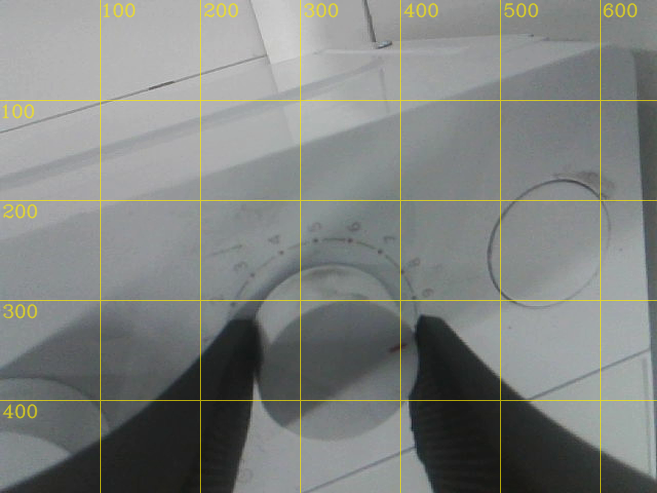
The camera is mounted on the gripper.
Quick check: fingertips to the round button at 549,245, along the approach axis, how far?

0.8 in

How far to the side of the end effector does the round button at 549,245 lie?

right by 2.3 in

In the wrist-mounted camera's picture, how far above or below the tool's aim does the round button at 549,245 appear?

up by 0.8 in

